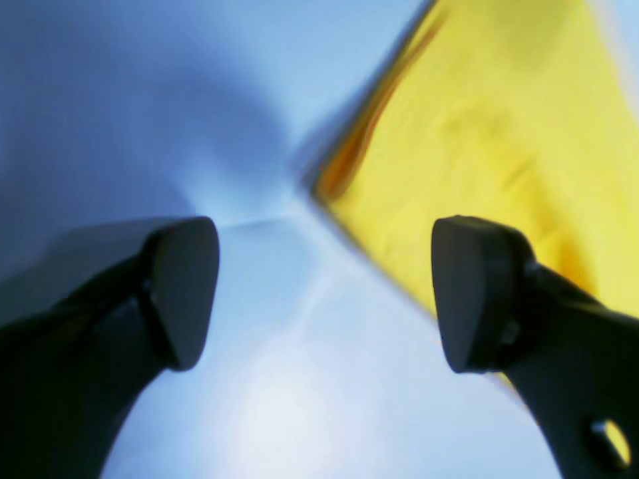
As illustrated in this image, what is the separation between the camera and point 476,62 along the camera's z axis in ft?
0.766

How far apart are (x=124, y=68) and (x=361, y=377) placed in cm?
14.5

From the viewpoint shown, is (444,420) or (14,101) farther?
(444,420)

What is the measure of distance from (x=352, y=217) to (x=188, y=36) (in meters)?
0.094

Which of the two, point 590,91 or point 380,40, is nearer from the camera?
point 380,40

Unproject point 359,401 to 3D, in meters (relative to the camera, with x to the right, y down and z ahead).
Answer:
(0.017, 0.069, 0.153)

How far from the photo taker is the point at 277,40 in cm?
15.4

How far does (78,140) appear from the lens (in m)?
0.109

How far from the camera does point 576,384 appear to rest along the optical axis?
61 millimetres

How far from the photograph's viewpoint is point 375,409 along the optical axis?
0.157m

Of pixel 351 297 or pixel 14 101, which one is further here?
pixel 351 297

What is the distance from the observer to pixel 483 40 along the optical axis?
0.241 meters

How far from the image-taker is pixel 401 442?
0.535 feet

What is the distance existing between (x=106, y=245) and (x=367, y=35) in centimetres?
15.5

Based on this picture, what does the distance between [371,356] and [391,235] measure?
57mm

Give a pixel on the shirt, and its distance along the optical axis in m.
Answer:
[530,146], 0.263 m

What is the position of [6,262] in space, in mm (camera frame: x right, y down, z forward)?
(-82, 6, 97)

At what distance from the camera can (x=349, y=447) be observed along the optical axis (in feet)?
0.482
